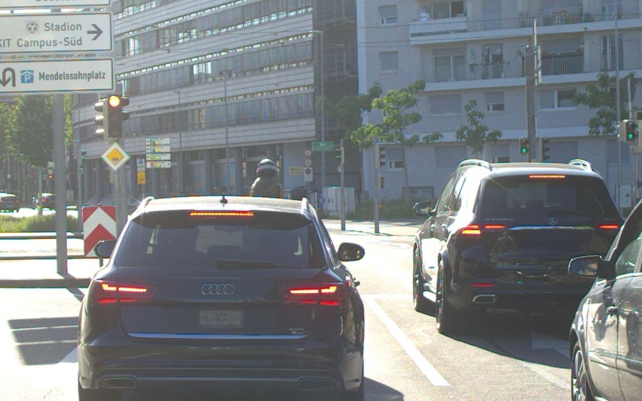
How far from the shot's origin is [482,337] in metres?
17.8

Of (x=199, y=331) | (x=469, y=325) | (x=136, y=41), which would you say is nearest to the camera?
(x=199, y=331)

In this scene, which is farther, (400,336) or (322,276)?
(400,336)

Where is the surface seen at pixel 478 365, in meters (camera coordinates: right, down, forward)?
(1.34, 1.39, 15.10)

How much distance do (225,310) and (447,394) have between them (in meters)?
2.90

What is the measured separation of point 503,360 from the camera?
15656mm

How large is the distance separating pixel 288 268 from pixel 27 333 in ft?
27.3

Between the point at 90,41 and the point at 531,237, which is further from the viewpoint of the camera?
the point at 90,41

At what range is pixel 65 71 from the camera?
27.8 m

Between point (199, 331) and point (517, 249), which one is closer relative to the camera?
point (199, 331)

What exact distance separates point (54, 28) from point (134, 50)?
1.31m

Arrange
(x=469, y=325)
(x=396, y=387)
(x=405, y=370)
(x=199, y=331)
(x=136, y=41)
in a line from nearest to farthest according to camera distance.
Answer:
(x=199, y=331)
(x=396, y=387)
(x=405, y=370)
(x=469, y=325)
(x=136, y=41)

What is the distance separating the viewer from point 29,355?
16037 mm

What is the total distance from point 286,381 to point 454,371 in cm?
436

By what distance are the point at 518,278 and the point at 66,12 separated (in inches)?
497

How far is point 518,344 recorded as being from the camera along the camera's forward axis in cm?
1719

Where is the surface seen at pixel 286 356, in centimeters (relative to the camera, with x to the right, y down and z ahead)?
(-21, 91, 1050)

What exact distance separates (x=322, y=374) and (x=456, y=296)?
26.4ft

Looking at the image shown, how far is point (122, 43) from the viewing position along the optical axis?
27.8 m

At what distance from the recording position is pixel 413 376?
46.8 ft

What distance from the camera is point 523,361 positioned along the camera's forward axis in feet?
51.2

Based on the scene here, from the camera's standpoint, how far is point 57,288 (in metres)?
25.4

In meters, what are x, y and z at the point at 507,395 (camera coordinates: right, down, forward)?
(1.35, 1.41, 12.94)
